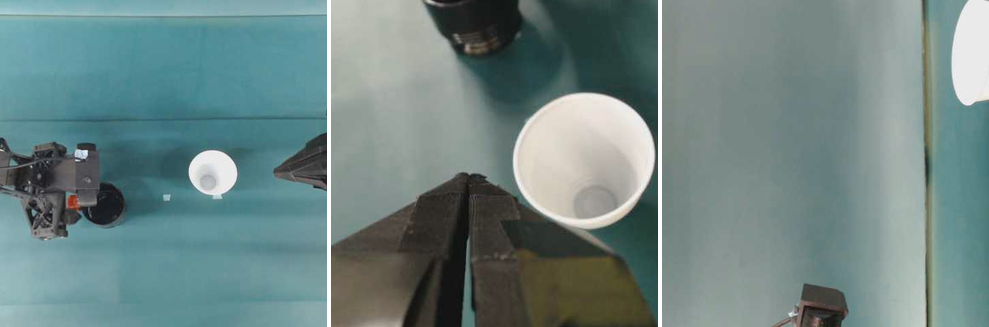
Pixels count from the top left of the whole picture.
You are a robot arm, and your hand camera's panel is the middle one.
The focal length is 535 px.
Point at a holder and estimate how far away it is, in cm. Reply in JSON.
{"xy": [469, 3], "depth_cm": 36.1}
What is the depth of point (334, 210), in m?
0.411
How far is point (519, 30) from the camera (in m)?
0.430
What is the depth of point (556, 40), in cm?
41.7
